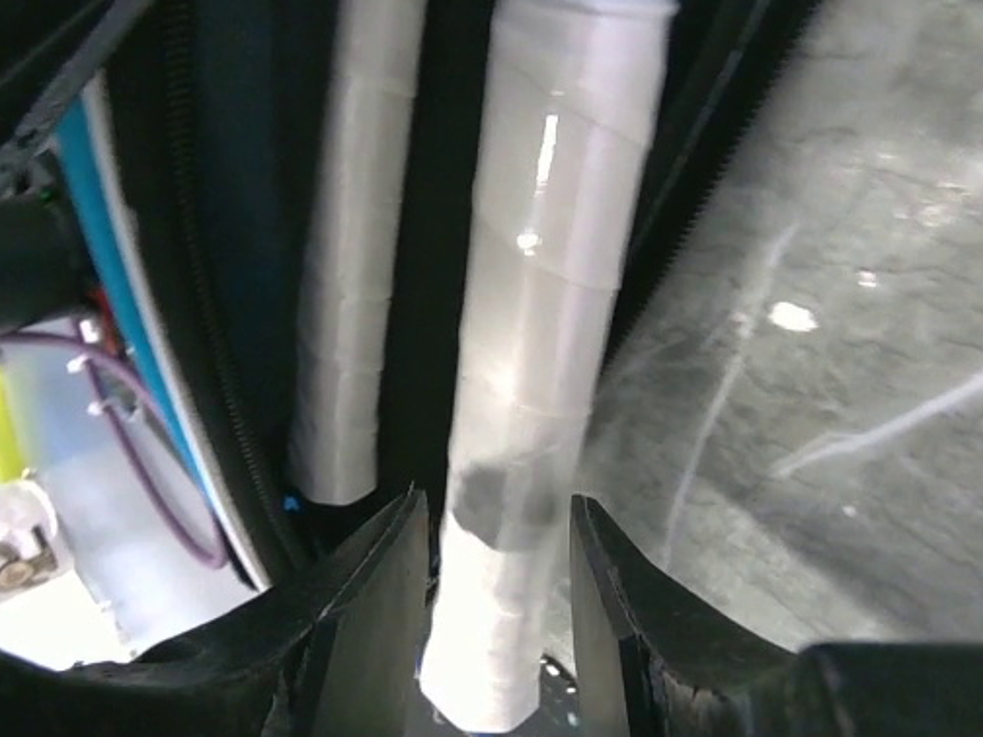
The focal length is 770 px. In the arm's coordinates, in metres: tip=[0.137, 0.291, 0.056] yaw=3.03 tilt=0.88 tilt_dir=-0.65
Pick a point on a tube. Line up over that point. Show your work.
Tube: pixel (580, 26)
Where the gripper would land: (496, 512)
Gap right in the picture ≈ 0.015 m
Gap up in the picture ≈ 0.085 m
Picture right, in the arm's axes = (cos(yaw), sin(yaw)) = (cos(3.03), sin(3.03)) = (-0.994, 0.111)
Picture up, in the arm's axes = (-sin(yaw), cos(yaw)) = (-0.111, -0.994)
Move = gap right × picture right + gap up × picture up = 0.015 × (-0.994, 0.111) + 0.085 × (-0.111, -0.994) = (-0.024, -0.083) m
New position = tip + move = (0.137, 0.291) + (-0.024, -0.083) = (0.113, 0.208) m
Length of the move = √((-0.024)² + (-0.083)²) = 0.086 m
Lined up before the move (within 0.02 m)? 0.086 ≥ 0.02, so no
